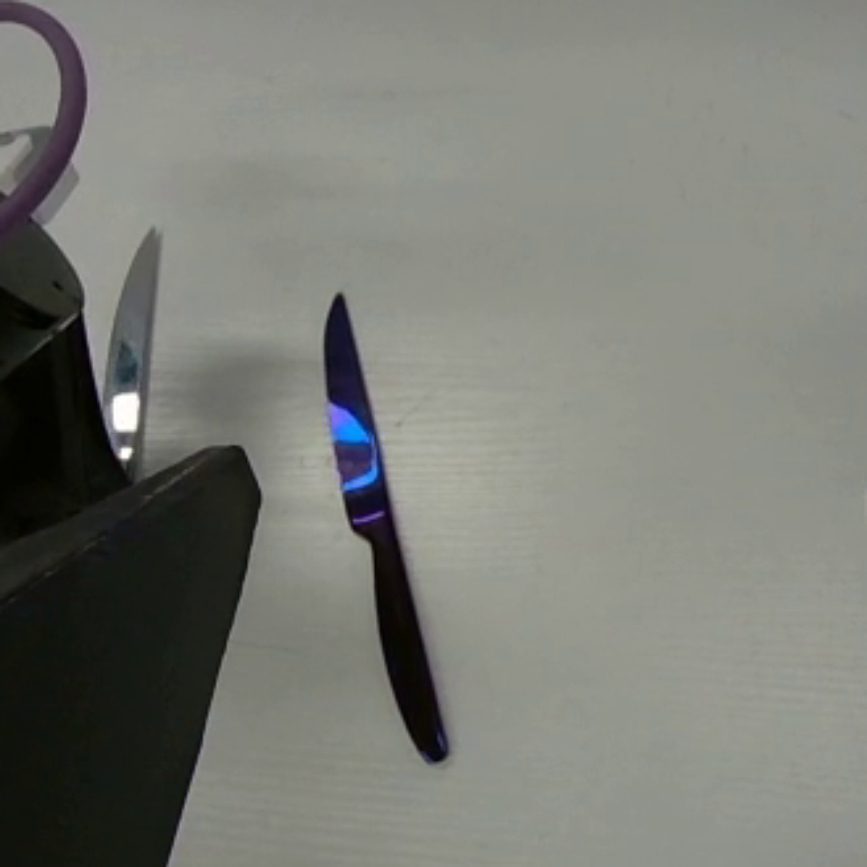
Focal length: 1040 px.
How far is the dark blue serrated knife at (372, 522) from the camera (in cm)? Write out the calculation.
Actual span ≈ 19.9 cm
Edge pixels: (327, 320), (427, 760)
Span in the image = √((427 − 327)² + (760 − 320)²) = 451 px
Depth = focal length × actual span ÷ span in the image = 1040 × 19.9 ÷ 451 = 45.9 cm
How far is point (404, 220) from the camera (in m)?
0.509
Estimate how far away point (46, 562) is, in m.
0.097
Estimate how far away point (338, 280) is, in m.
0.498
